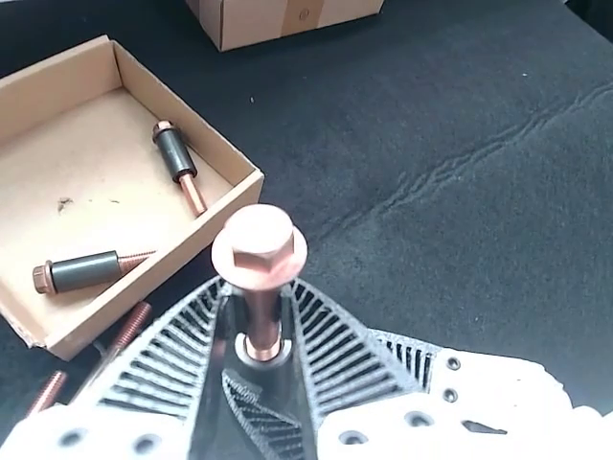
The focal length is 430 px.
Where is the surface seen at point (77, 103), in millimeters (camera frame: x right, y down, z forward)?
(-156, -85, 310)

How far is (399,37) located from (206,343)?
439mm

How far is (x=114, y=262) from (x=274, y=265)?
0.559 ft

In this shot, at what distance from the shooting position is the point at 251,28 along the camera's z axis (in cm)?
37.6

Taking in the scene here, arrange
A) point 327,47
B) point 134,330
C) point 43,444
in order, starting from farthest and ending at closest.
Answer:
1. point 327,47
2. point 134,330
3. point 43,444

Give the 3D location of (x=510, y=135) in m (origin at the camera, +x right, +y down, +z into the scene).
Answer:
(0.206, -0.084, 0.421)

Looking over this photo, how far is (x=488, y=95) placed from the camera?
0.45m

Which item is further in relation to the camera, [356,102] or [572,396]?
[356,102]

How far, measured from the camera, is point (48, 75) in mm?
287

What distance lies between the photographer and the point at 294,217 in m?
0.32

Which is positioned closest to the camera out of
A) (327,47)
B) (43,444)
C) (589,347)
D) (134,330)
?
(43,444)

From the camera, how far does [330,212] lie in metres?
0.33

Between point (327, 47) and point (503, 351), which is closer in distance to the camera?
point (503, 351)

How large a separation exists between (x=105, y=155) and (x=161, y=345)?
234mm

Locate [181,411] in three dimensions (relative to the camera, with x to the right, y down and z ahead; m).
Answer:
(-0.022, 0.036, 0.082)

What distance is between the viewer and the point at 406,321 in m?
0.30

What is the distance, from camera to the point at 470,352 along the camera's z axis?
29.6 centimetres

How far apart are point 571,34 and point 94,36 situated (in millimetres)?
555

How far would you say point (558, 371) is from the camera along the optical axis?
305mm

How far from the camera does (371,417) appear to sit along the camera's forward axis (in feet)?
0.25

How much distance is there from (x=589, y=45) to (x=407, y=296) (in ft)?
1.53

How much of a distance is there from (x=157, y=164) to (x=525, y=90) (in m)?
0.39

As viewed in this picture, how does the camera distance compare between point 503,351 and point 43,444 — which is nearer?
point 43,444
